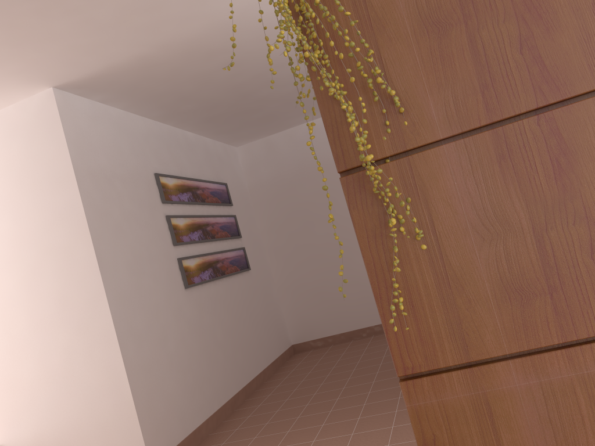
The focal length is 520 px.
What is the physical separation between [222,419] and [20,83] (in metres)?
2.74

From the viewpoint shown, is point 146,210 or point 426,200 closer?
point 426,200

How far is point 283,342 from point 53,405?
2.84 meters

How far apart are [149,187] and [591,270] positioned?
11.5 feet

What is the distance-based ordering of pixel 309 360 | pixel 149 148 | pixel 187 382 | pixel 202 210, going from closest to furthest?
1. pixel 187 382
2. pixel 149 148
3. pixel 202 210
4. pixel 309 360

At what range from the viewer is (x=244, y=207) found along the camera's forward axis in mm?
5764

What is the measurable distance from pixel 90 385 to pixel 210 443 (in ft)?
3.01

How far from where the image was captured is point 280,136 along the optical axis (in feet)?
19.5

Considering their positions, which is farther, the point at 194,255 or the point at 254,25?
the point at 194,255

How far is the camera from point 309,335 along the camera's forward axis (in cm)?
589

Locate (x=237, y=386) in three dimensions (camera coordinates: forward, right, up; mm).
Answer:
(4389, -512, -1393)

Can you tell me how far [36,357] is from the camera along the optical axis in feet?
10.7

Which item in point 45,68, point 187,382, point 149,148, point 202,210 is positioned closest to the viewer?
point 45,68

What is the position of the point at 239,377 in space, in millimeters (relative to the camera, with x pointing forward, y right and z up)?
(4463, -506, -1341)

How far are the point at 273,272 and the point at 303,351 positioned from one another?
0.96 m

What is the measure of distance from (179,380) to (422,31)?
321cm

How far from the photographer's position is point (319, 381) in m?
4.34

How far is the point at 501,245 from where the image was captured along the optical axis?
908 millimetres

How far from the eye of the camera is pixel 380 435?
2.82 metres

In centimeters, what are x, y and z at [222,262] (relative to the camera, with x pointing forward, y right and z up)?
(479, -70, -36)

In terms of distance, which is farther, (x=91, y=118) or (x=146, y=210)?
(x=146, y=210)

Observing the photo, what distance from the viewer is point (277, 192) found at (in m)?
5.97

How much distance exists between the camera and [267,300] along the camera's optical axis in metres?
5.62
